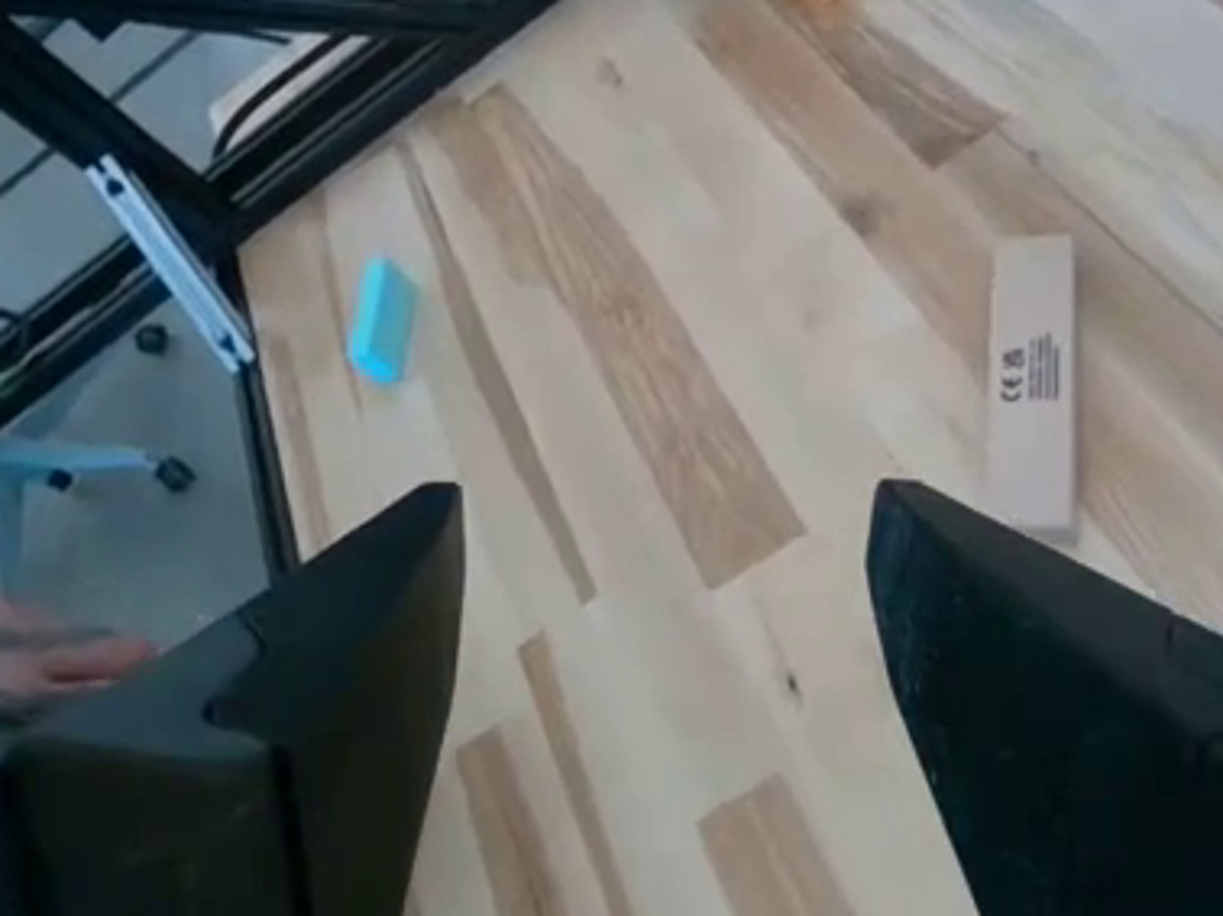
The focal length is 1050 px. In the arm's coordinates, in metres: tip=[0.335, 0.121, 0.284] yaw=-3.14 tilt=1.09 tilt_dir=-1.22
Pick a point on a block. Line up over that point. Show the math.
Block: at (1030, 419)
Spot straight below the gripper: (1134, 905)
Error right in the picture ≈ 0.012 m (as if seen from straight overhead; perspective puts the point's pixel left of the landing spot)
Error up in the picture ≈ 0.156 m
Picture right, in the arm's axes = (cos(yaw), sin(yaw)) = (cos(-3.14), sin(-3.14)) = (-1.000, -0.002)
Picture up, in the arm's axes = (-sin(yaw), cos(yaw)) = (0.002, -1.000)
Move = error right · picture right + error up · picture up = 0.012 · (-1.000, -0.002) + 0.156 · (0.002, -1.000) = (-0.012, -0.156) m
Target = tip + move = (0.335, 0.121) + (-0.012, -0.156) = (0.323, -0.035) m
Distance to move = √((-0.012)² + (-0.156)²) = 0.156 m
Lined up before moving (within 0.02 m)? 0.156 ≥ 0.02, so no
